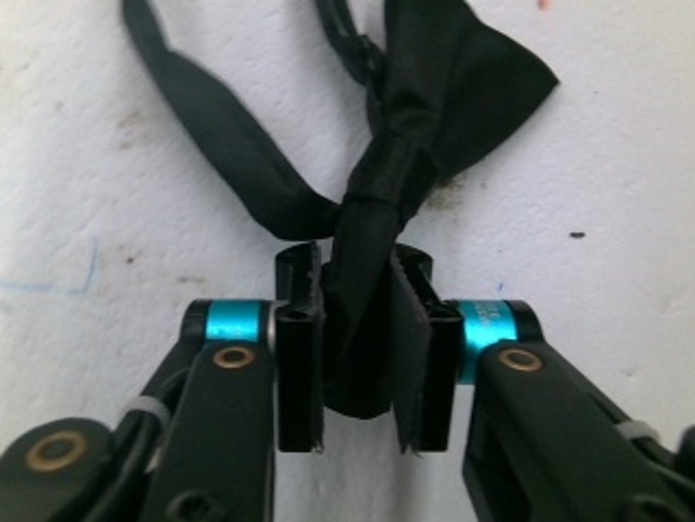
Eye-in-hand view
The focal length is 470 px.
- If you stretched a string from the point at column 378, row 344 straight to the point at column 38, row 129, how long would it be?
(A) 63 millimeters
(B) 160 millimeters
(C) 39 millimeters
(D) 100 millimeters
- D
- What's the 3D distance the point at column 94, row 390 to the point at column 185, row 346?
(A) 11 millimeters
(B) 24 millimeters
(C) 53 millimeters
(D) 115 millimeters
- C
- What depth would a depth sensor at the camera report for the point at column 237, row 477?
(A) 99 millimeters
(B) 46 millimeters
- B
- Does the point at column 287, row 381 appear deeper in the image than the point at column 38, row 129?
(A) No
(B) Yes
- A
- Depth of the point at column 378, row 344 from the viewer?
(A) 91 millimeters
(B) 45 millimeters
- A
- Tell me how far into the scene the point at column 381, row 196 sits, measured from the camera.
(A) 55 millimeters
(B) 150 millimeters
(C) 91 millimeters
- C
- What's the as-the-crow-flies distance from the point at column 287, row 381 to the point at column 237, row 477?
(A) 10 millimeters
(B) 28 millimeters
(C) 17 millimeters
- B
